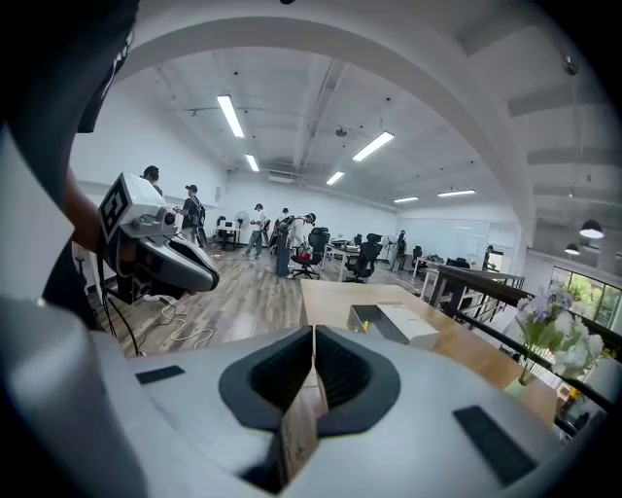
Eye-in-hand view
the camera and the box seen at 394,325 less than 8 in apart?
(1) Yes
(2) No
(2) No
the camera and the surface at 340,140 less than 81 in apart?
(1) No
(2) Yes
(1) No
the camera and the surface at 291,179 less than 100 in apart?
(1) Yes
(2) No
(2) No
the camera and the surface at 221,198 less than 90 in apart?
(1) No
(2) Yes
(1) No
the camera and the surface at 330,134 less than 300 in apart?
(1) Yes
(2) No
(1) Yes
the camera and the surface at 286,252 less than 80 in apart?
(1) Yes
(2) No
(2) No
